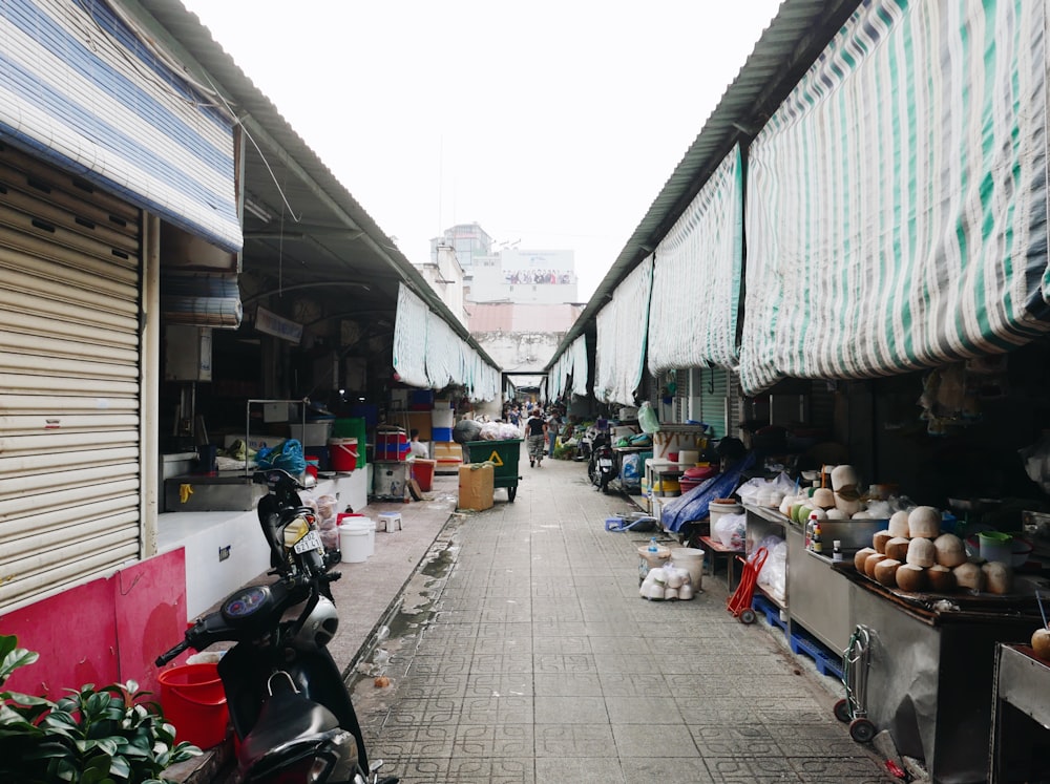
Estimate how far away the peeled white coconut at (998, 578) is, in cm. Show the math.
Edges: (997, 561), (997, 595)
Physical size ≈ 18.5 cm
Size in pixels = 595 - 561 = 34 px
Focal length ≈ 630 px
Depth = focal length × physical size / size in pixels = 630 × 18.5 / 34 = 342.8 cm
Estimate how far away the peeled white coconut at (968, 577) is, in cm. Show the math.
Edges: (954, 577), (984, 577)
Physical size ≈ 16.7 cm
Size in pixels = 984 - 954 = 30 px
Depth = focal length × physical size / size in pixels = 630 × 16.7 / 30 = 350.7 cm
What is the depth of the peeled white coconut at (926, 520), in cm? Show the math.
Edges: (907, 522), (941, 522)
Physical size ≈ 20.2 cm
Size in pixels = 941 - 907 = 34 px
Depth = focal length × physical size / size in pixels = 630 × 20.2 / 34 = 374.3 cm
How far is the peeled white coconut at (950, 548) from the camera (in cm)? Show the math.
Edges: (949, 533), (949, 568)
Physical size ≈ 19.7 cm
Size in pixels = 568 - 533 = 35 px
Depth = focal length × physical size / size in pixels = 630 × 19.7 / 35 = 354.6 cm
